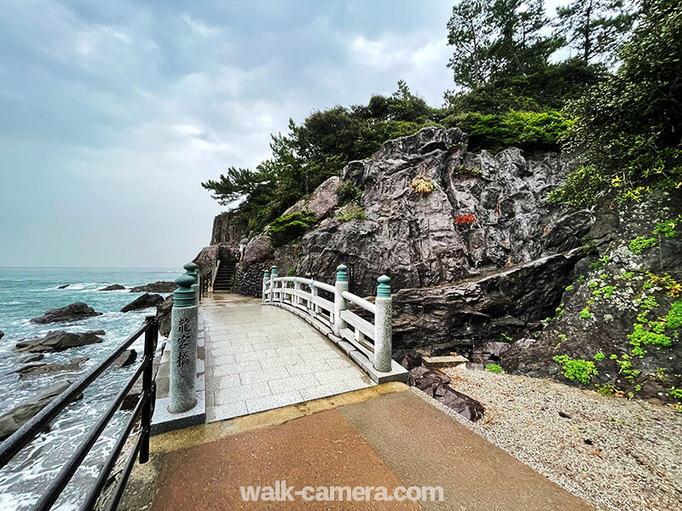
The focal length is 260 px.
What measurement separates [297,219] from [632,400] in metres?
11.1

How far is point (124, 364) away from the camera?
868cm

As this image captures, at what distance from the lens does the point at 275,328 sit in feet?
18.9

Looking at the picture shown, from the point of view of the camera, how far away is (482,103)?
1459cm

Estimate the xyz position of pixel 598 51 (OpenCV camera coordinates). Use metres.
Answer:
(15.94, -12.66, 16.33)

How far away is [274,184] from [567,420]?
19728 mm

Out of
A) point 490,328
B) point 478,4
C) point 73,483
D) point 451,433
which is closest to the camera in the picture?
point 451,433

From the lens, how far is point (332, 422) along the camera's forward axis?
261cm

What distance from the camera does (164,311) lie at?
1120 cm

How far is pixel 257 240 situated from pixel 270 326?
32.0 feet

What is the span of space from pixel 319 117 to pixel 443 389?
1569cm

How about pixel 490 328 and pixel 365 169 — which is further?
pixel 365 169

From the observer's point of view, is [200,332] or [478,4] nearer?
[200,332]

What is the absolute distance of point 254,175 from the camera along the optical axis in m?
21.8

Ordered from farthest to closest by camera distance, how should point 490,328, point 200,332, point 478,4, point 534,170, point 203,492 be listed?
point 478,4, point 534,170, point 490,328, point 200,332, point 203,492

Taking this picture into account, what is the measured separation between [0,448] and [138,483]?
1573 mm

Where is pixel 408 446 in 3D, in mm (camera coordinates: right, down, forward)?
(591, 1670, 2297)

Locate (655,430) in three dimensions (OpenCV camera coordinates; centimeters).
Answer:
(367, 205, 307)

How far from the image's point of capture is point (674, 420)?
323cm

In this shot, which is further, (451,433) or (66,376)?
(66,376)

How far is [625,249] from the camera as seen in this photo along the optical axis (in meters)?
4.81

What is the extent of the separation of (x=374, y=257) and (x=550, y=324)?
5.51 meters

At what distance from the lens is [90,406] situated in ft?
20.1
